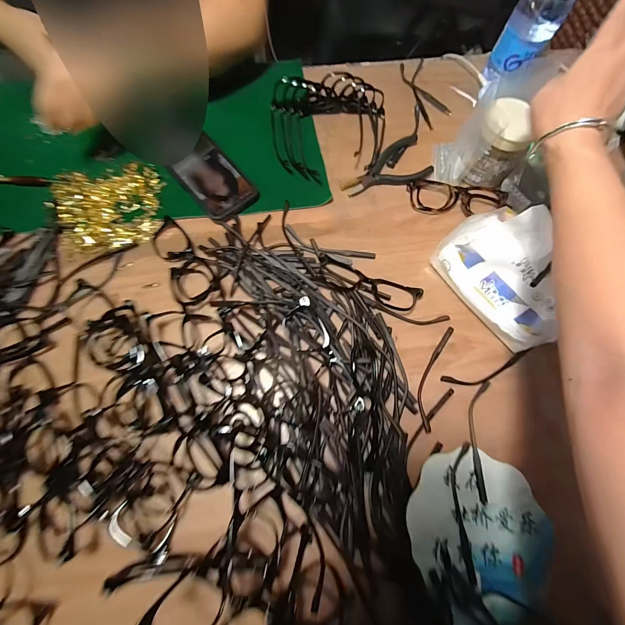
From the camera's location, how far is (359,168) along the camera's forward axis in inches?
18.34

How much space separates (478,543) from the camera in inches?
12.30

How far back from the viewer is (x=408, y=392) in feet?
1.17

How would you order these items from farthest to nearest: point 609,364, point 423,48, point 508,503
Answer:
point 423,48
point 508,503
point 609,364

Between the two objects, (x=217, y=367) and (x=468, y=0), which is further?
(x=468, y=0)

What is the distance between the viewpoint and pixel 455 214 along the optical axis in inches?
17.27

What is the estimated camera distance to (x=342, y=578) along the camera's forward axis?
299mm

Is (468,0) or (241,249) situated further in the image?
(468,0)

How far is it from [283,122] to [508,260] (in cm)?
39.4

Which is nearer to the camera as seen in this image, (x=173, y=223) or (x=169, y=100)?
(x=173, y=223)

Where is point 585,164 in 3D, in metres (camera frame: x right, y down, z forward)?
(0.219, -0.119, 0.242)

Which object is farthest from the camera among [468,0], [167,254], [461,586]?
[468,0]

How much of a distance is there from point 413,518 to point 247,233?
0.39m

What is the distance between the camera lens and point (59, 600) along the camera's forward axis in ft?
0.93

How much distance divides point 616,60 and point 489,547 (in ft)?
1.55

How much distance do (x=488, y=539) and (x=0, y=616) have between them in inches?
18.81

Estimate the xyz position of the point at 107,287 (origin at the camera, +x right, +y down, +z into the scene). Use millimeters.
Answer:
(-257, -31, 377)

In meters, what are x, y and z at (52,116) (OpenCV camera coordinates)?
(-0.316, -0.238, 0.366)

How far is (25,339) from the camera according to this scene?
34.9 centimetres

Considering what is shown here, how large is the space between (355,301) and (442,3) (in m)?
1.25

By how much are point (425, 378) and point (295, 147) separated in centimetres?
39.3

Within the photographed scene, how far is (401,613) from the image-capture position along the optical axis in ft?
0.94

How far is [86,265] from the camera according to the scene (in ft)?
1.28
